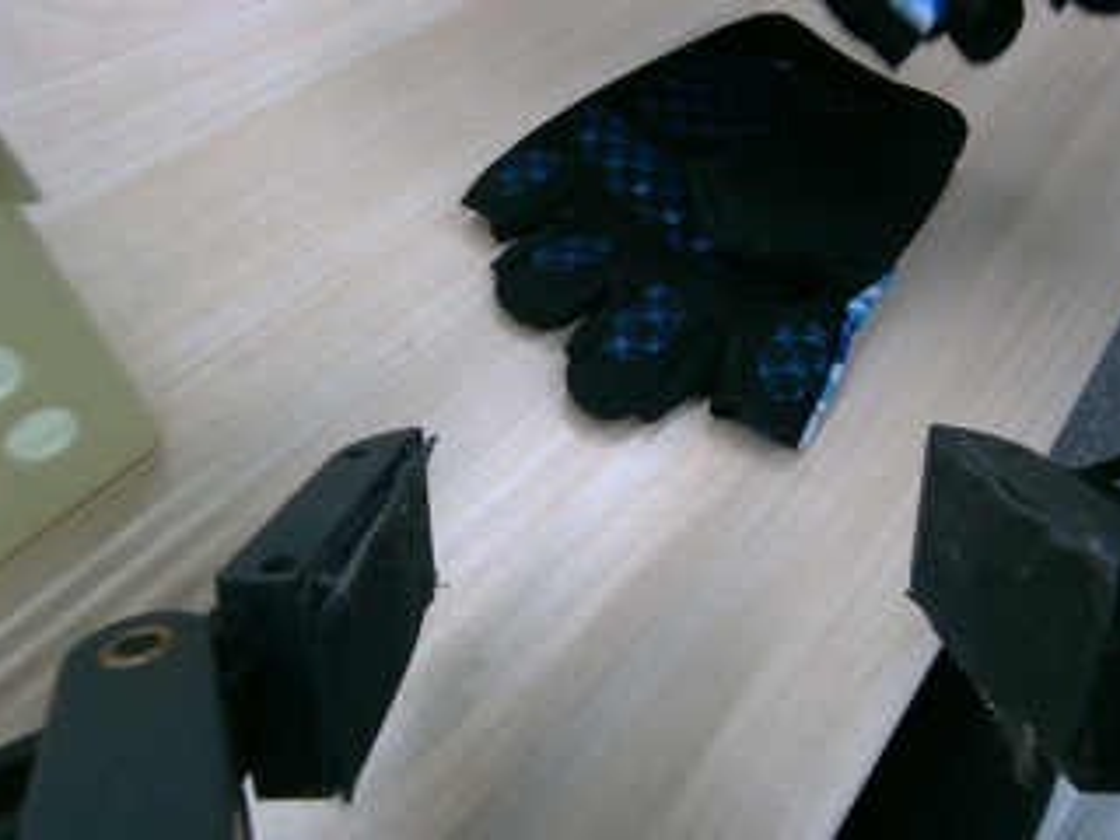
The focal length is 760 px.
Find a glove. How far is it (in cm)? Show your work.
Location: (712, 204)
Edges: (534, 134), (868, 310)
Size in the image = √((868 − 534)² + (310 − 134)²) = 378 px
True size ≈ 8.4 cm
Depth = focal length × true size ÷ size in the image = 760 × 8.4 ÷ 378 = 16.9 cm
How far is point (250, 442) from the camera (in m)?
0.136
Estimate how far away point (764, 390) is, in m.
0.145
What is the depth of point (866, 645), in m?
0.129
